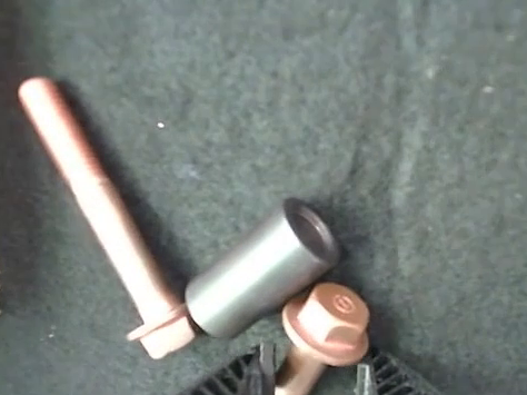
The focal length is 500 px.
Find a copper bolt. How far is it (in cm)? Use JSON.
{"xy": [167, 331], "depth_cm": 13.2}
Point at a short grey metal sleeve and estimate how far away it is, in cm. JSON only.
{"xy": [276, 260], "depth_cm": 11.1}
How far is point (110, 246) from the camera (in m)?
0.129
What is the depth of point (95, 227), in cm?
13.0
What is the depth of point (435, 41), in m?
0.094
